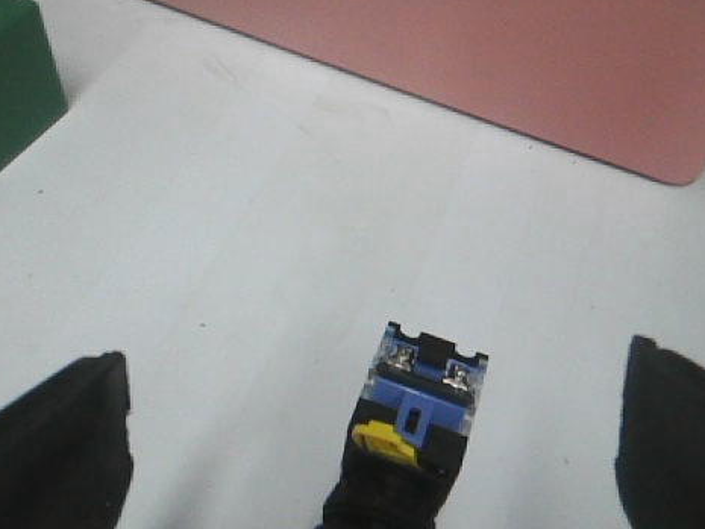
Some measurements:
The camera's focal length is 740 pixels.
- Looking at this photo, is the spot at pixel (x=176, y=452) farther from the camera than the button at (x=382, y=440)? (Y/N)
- Y
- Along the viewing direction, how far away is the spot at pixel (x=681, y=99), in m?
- 0.252 m, roughly.
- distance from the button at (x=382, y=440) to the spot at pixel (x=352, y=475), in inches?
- 0.5 in
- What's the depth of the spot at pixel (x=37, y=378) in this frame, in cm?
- About 22.7 cm from the camera.
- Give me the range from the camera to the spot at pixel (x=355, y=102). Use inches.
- I'd say 12.0 in.
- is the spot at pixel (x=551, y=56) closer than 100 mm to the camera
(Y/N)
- N
